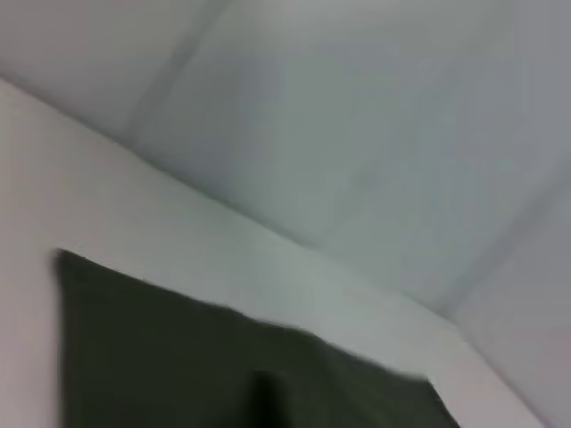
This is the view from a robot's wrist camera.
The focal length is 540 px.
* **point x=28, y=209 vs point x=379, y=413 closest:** point x=28, y=209
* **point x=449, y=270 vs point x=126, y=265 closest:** point x=126, y=265
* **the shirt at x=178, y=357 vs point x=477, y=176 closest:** the shirt at x=178, y=357
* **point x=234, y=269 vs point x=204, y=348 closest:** point x=204, y=348
